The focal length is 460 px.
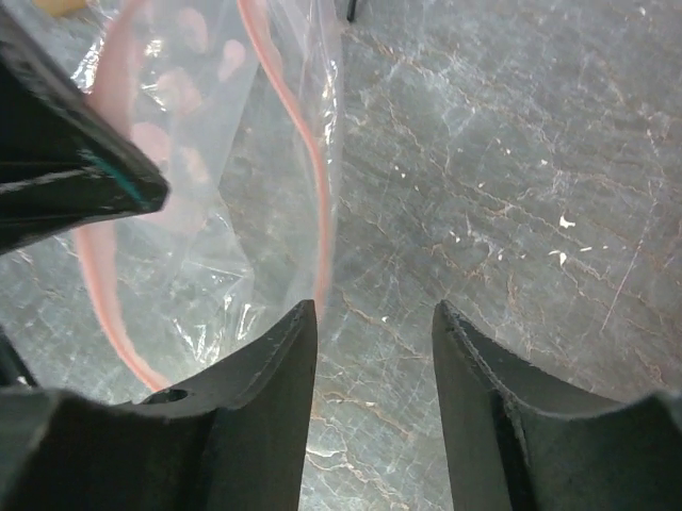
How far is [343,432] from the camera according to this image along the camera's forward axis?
11.93 inches

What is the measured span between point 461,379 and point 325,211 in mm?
254

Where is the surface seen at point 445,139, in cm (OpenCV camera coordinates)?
(7.7, -8.4, 33.1)

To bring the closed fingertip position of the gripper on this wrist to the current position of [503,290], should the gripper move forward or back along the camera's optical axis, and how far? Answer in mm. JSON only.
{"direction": "forward", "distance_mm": 156}

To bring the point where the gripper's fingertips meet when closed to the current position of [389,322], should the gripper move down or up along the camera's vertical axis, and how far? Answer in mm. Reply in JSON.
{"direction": "down", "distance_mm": 28}

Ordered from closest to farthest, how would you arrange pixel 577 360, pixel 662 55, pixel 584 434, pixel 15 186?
1. pixel 584 434
2. pixel 15 186
3. pixel 577 360
4. pixel 662 55

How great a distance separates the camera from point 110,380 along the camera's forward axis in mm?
333

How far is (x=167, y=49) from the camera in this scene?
377 mm

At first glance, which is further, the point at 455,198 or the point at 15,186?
the point at 455,198

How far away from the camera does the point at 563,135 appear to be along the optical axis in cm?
31.9

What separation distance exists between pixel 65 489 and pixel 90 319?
348 mm

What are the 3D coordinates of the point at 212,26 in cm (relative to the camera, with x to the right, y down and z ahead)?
(-10.1, -18.3, 37.5)

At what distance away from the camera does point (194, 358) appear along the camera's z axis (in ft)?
1.07

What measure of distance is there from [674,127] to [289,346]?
342mm

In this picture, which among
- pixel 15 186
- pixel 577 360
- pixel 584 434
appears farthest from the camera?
pixel 577 360

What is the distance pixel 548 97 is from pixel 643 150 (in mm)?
77

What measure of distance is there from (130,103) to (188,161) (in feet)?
0.23

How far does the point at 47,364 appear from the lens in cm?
34.2

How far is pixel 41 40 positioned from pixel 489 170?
37.5cm

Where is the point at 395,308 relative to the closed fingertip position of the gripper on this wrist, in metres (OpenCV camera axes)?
(0.027, 0.019, 0.164)

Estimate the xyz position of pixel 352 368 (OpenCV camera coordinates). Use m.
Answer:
(0.008, 0.076, 0.310)

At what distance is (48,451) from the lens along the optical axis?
3.4 cm

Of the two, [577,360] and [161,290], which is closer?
[577,360]

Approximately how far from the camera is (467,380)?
84 mm

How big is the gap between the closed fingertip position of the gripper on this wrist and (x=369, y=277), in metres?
0.17

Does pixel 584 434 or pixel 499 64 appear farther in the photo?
pixel 499 64

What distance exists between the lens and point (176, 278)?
340 millimetres
